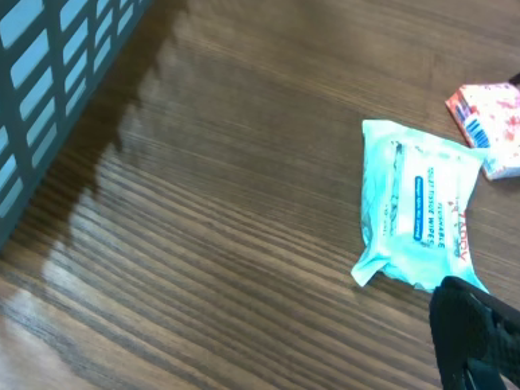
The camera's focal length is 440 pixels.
How far in front of the tool tip does the teal pack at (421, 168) sit along the gripper's axis, ignoring sideways offset (m)?
=> Around 0.174 m to go.
Would the small red-and-white box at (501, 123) remain out ahead of the end effector after it moves 0.46 m forward?
=> no
Figure out whether the small red-and-white box lies left or right of the hand.
=> Right for the small red-and-white box.
